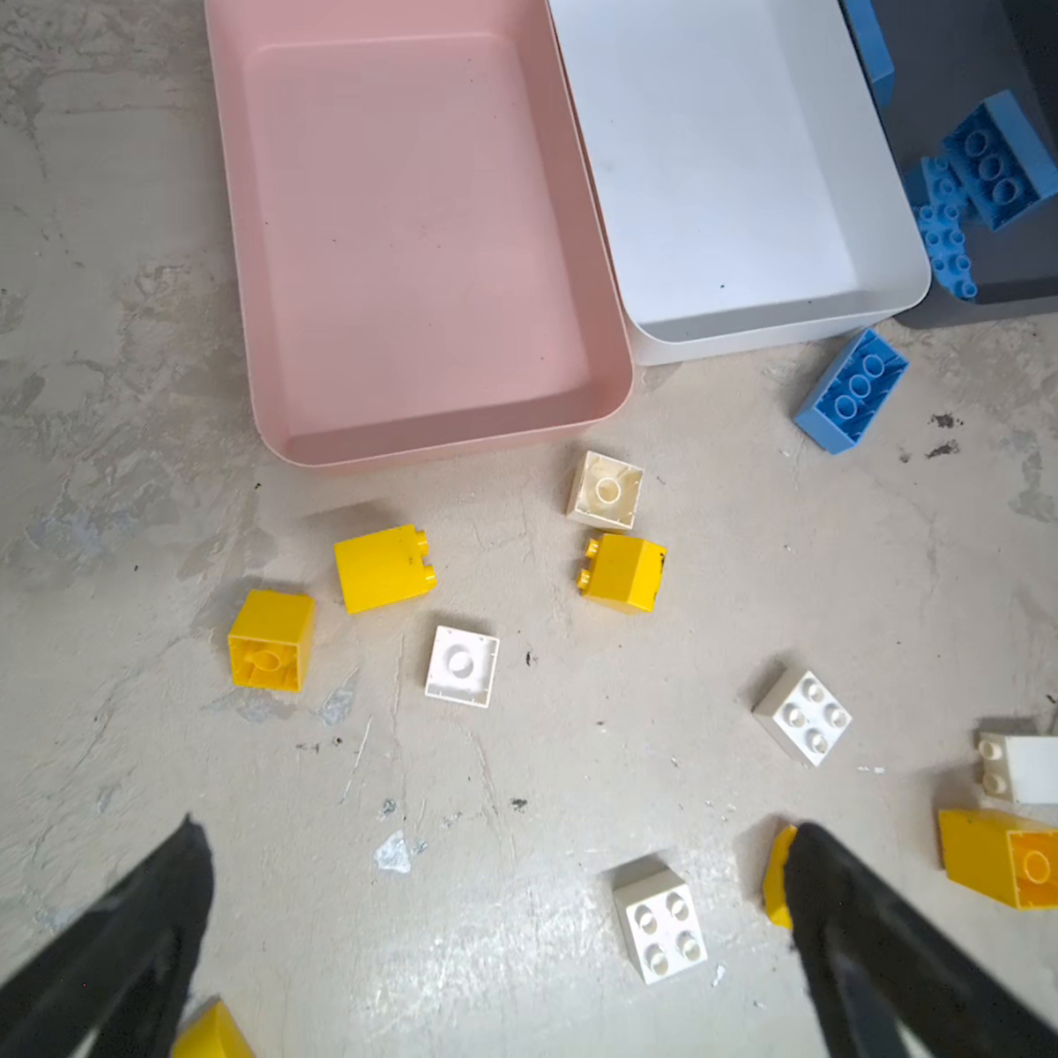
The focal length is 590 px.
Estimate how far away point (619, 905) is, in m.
0.28
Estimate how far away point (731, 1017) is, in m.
0.28
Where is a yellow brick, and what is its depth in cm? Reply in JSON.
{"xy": [269, 641], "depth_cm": 26.3}
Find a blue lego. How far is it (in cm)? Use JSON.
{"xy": [857, 383], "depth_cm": 34.2}
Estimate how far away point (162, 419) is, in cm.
30.8
